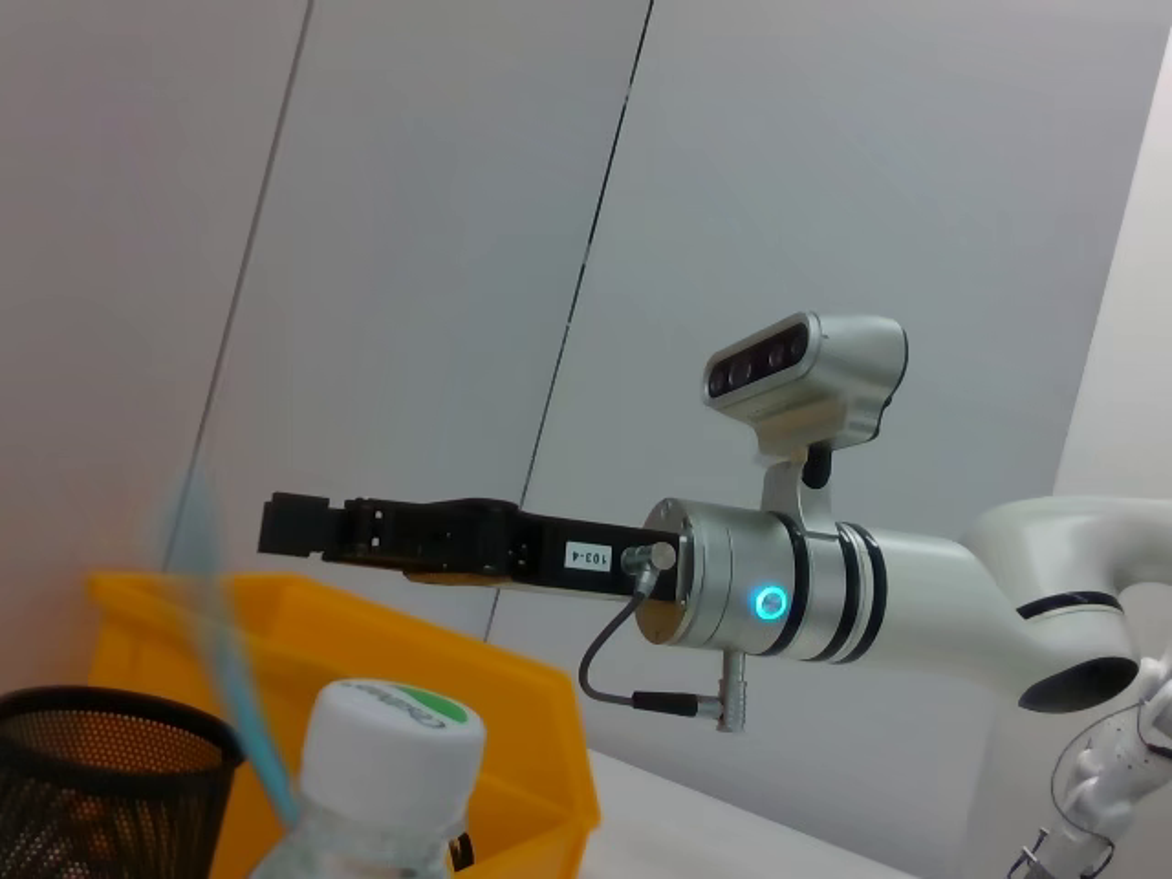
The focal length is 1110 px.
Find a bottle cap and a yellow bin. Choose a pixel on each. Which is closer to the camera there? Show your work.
Bottle cap: at (392, 751), depth ≈ 19.1 cm
Yellow bin: at (312, 636), depth ≈ 61.5 cm
Comparison: 19.1 < 61.5
Answer: bottle cap
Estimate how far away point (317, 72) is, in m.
0.590
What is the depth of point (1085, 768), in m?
1.918
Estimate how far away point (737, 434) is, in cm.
90.5
